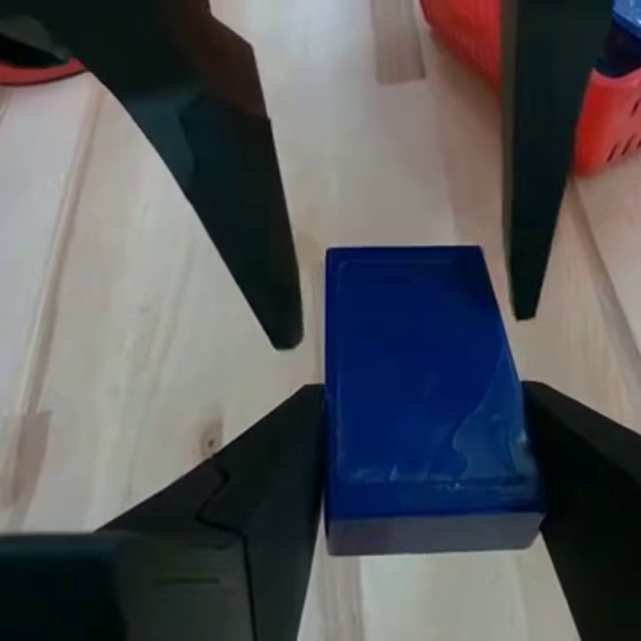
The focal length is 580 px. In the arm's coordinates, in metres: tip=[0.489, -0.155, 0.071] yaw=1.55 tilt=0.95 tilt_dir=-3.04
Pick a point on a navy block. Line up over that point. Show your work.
Navy block: at (424, 392)
Spot straight below the gripper: (435, 414)
Error right in the image ≈ -0.001 m
Error up in the image ≈ -0.002 m
Image right, in the arm's axes = (cos(yaw), sin(yaw)) = (cos(1.55), sin(1.55)) = (0.021, 1.000)
Image up, in the arm's axes = (-sin(yaw), cos(yaw)) = (-1.000, 0.021)
Move = error right × image right + error up × image up = -0.001 × (0.021, 1.000) + (-0.002) × (-1.000, 0.021) = (0.002, -0.001) m
Goal = tip + move = (0.489, -0.155) + (0.002, -0.001) = (0.491, -0.156) m
Length of the move = √(0.002² + (-0.001)²) = 0.002 m
Lined up to begin with (within 0.02 m)? 0.002 < 0.02, so yes
